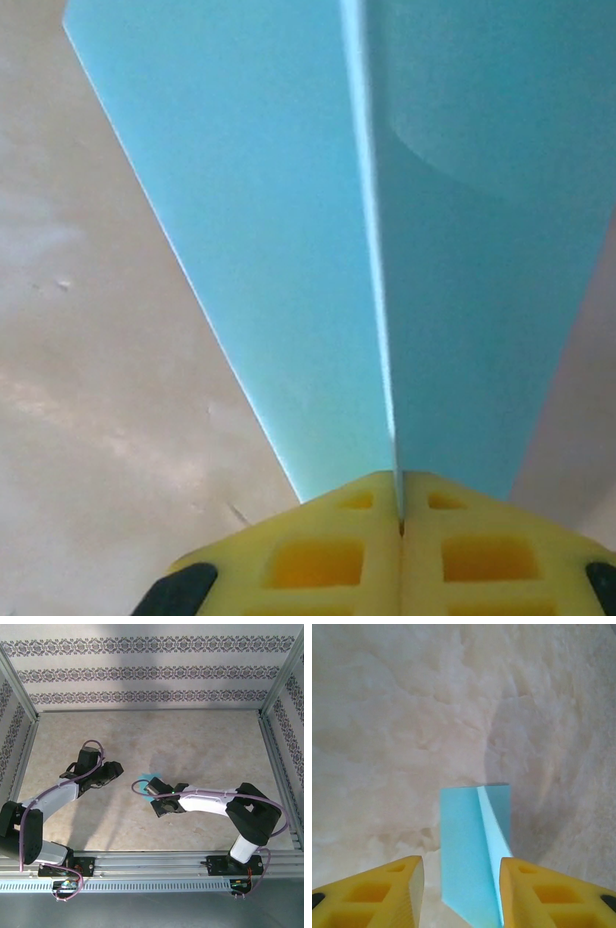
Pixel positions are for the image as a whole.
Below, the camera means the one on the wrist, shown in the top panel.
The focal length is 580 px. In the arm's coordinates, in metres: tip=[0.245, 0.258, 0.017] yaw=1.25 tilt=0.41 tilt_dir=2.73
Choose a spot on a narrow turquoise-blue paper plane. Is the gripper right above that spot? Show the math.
Narrow turquoise-blue paper plane: at (497, 146)
Going straight down, the gripper lands at: (395, 479)
Gap right in the image ≈ 0.017 m
Gap up in the image ≈ 0.058 m
Image right, in the arm's axes = (cos(yaw), sin(yaw)) = (cos(1.25), sin(1.25)) = (0.315, 0.949)
Image up, in the arm's axes = (-sin(yaw), cos(yaw)) = (-0.949, 0.315)
Move = gap right × image right + gap up × image up = 0.017 × (0.315, 0.949) + 0.058 × (-0.949, 0.315) = (-0.050, 0.034) m
New position = tip + move = (0.245, 0.258) + (-0.050, 0.034) = (0.195, 0.292) m
Distance to move = √((-0.050)² + 0.034²) = 0.060 m
Lined up (within 0.02 m)? 0.060 ≥ 0.02, so no
